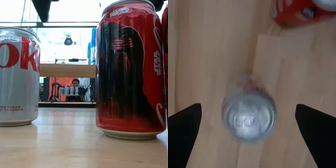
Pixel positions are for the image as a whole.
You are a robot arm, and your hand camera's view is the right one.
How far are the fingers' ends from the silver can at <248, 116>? Something like 5.0 cm.
